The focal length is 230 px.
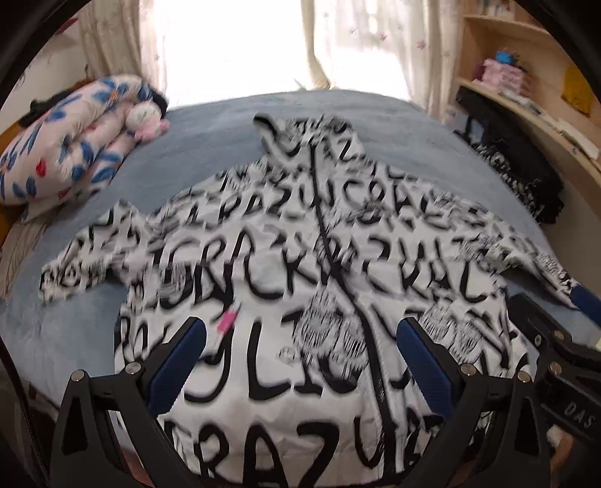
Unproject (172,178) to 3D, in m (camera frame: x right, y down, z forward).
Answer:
(-0.351, -0.208, 0.538)

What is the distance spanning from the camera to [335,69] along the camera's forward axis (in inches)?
39.01

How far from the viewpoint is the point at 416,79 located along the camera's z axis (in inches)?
37.51

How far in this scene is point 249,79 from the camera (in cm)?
101.4

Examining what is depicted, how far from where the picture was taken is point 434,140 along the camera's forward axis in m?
0.65

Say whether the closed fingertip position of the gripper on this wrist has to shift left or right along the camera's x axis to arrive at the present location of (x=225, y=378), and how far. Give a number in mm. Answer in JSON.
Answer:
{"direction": "left", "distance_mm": 82}

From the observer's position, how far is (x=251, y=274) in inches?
12.70

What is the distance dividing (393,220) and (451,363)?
0.38m

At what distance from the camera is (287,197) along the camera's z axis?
0.45 meters

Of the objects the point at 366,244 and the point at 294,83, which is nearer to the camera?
the point at 366,244

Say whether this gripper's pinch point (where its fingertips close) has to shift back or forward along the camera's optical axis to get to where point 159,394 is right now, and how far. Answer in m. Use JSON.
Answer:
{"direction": "back", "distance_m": 0.072}

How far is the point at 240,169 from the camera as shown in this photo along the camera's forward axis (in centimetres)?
51.6

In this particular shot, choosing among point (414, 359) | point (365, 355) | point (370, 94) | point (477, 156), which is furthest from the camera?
point (370, 94)

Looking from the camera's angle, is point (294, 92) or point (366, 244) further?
point (294, 92)

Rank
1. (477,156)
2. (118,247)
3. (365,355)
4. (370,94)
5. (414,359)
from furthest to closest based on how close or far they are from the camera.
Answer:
(370,94), (477,156), (118,247), (365,355), (414,359)

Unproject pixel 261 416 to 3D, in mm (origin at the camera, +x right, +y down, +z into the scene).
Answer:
(-37, 158, 182)

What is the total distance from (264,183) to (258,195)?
0.04 meters

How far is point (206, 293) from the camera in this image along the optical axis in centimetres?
31.1

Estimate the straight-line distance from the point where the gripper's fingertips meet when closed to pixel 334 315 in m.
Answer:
0.14

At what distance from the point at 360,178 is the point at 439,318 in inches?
14.07

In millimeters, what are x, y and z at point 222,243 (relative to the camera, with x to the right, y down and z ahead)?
(-130, -17, 369)

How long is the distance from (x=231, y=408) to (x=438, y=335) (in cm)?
24.5

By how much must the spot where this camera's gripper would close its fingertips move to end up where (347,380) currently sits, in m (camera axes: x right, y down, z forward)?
(0.049, 0.097, 0.079)

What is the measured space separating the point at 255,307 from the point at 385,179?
406 mm

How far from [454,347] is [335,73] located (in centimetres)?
139.3

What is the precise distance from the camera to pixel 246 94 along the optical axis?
1076mm

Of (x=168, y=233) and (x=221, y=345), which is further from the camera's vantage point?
(x=168, y=233)
